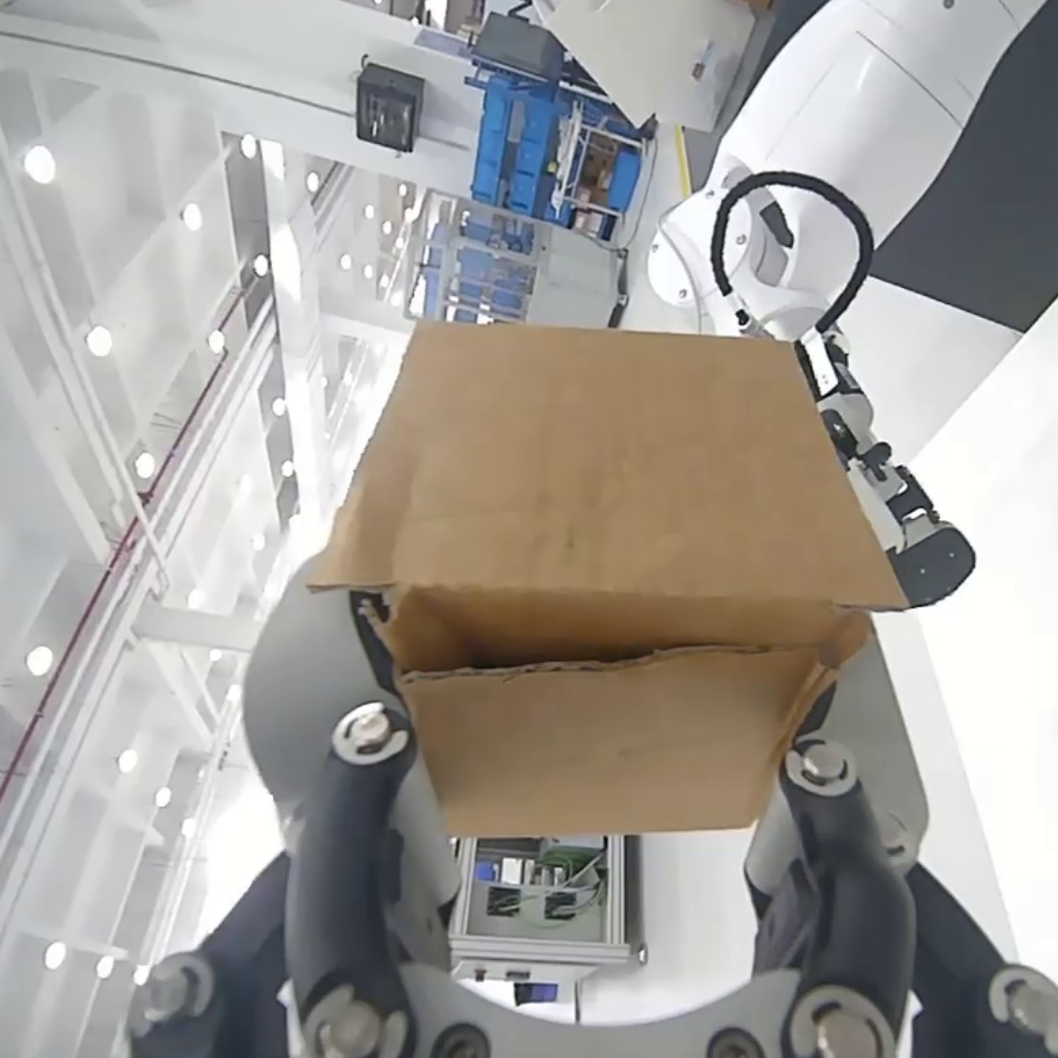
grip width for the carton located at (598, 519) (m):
0.08
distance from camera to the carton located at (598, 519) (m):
0.10
